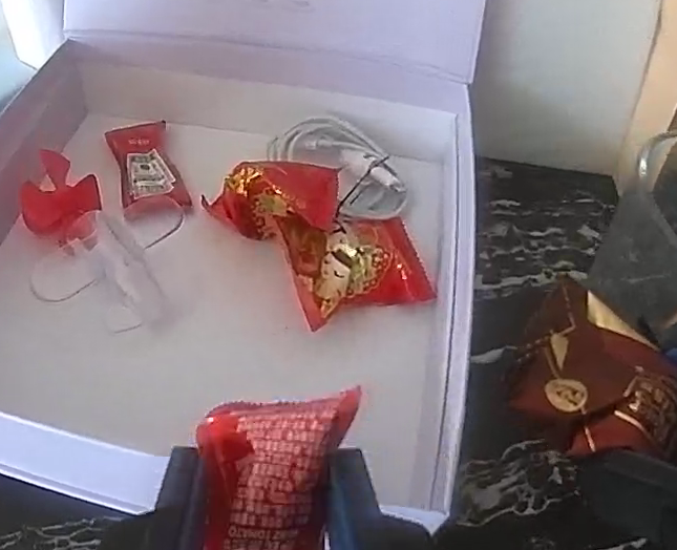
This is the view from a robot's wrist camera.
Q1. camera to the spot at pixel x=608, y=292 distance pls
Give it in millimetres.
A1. Roughly 223 millimetres

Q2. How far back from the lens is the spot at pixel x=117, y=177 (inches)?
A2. Roughly 12.9 inches

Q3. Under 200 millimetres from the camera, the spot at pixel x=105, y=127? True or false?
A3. False

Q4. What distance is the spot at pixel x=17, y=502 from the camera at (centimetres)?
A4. Roughly 21.6 centimetres

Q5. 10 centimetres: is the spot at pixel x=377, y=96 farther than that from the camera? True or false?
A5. True

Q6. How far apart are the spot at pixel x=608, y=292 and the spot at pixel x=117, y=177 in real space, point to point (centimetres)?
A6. Roughly 24.9 centimetres

